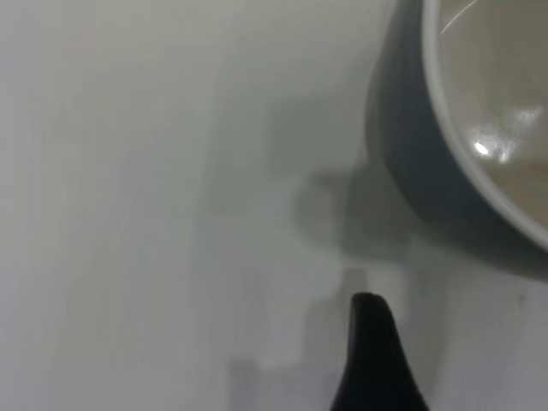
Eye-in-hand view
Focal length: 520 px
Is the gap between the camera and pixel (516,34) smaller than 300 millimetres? yes
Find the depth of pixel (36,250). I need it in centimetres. 20.3 centimetres.
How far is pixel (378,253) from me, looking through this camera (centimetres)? Approximately 18.0 centimetres.
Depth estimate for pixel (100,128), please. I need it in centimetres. About 19.7 centimetres.
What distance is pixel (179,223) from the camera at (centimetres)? It's 19.3 centimetres away.
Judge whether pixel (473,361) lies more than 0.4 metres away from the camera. no
